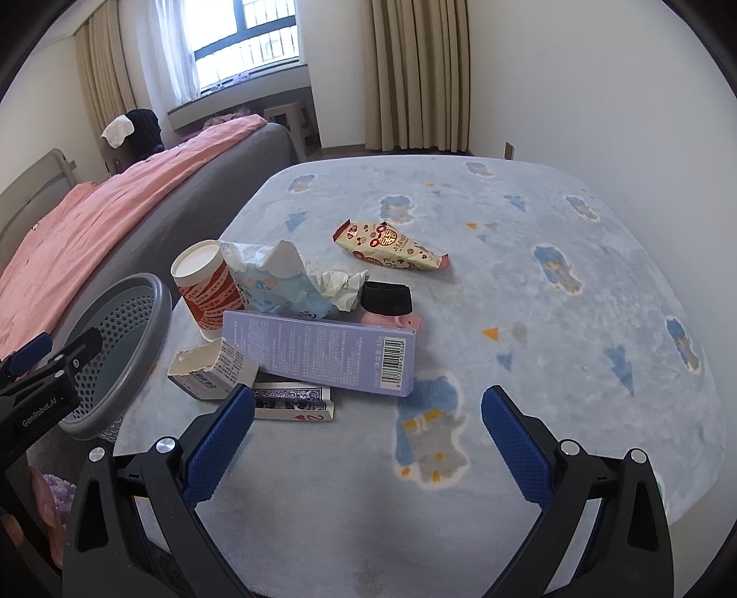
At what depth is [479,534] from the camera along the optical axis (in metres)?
0.13

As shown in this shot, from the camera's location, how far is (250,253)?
181mm

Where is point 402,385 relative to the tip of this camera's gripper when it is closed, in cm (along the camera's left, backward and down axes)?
(-2.1, -5.0, 1.4)

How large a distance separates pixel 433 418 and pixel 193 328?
0.842ft

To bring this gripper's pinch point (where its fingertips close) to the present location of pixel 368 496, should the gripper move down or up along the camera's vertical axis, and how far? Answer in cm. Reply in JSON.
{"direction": "down", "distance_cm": 8.6}

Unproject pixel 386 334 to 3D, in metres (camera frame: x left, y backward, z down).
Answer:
(-0.011, -0.181, 0.017)

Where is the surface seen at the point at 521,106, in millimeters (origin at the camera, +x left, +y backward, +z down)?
(-632, -823, -837)

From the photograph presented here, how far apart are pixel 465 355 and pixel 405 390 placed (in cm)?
7.0

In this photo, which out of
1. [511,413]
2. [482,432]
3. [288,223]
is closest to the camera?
[511,413]

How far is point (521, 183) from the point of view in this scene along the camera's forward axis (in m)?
0.43

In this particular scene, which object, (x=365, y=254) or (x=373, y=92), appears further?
(x=373, y=92)

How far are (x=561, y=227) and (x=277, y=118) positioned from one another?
217.7cm

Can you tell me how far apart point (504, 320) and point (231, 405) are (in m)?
0.23

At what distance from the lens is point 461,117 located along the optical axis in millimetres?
1478

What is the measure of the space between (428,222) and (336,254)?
129 millimetres

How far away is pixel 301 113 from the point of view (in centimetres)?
176.9

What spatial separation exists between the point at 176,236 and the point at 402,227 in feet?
1.66

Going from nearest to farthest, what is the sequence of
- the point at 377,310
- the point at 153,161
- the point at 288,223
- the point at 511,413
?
1. the point at 511,413
2. the point at 377,310
3. the point at 288,223
4. the point at 153,161

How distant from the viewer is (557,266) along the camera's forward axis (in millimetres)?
280

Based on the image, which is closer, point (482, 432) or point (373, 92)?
point (482, 432)

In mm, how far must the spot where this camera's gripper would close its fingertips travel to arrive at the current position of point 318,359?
71

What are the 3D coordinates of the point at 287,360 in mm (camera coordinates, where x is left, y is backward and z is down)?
(59, -195, 38)

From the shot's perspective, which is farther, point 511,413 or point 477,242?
point 477,242

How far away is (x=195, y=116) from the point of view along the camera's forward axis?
5.580ft

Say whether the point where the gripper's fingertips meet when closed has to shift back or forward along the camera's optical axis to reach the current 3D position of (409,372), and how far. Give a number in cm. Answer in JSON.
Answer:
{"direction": "forward", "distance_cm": 4.9}

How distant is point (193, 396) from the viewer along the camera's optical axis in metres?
0.20

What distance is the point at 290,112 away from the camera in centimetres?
168.7
